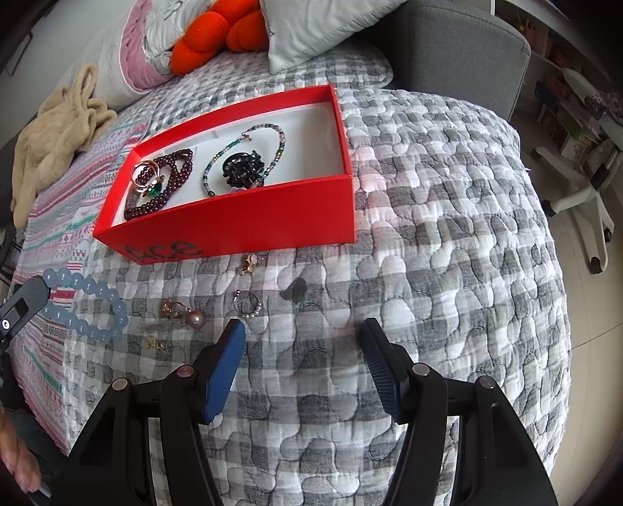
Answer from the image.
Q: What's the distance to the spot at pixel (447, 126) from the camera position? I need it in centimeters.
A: 17cm
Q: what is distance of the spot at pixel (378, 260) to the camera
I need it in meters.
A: 0.14m
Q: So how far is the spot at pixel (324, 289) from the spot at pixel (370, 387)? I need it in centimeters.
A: 6cm
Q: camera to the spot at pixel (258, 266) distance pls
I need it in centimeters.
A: 15cm
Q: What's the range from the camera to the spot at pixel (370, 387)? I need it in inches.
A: 4in
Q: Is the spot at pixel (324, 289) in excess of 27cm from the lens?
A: no
